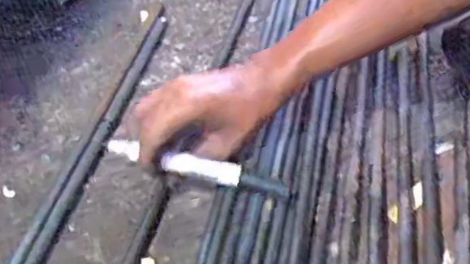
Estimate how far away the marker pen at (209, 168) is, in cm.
48.1
